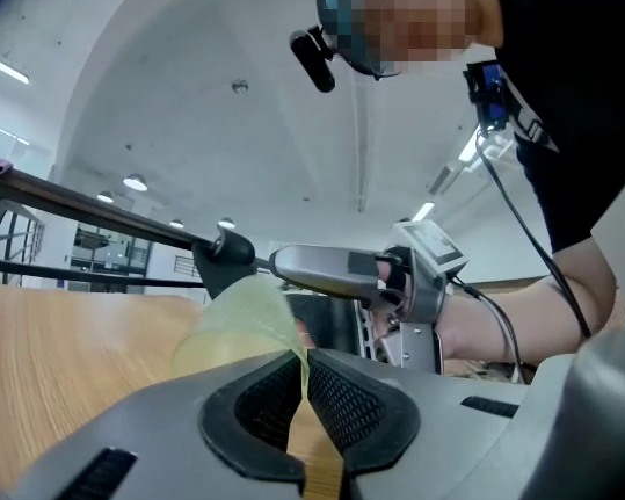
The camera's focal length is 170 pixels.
1. Which one is farther, camera-wise: the surface at (314, 107) or the surface at (354, 131)?
A) the surface at (354, 131) B) the surface at (314, 107)
A
2. Checking: how far is the surface at (332, 131) from my camera right now?
A) 6.5 m B) 1.3 m C) 3.0 m
C
3. How far back from the lens is the surface at (433, 140)?
A) 5.1 m B) 2.5 m
B
4. Give the depth of the surface at (169, 152) relative to the camera.
A) 3.2 m B) 6.8 m
A
5. How long would a straight line from the surface at (433, 140) to the surface at (197, 114) be?
A) 4.2 m B) 5.9 m
A
6. I'm trying to figure out if the surface at (223, 176) or the surface at (197, 114) is closer to the camera. Which?
A) the surface at (197, 114) B) the surface at (223, 176)
A
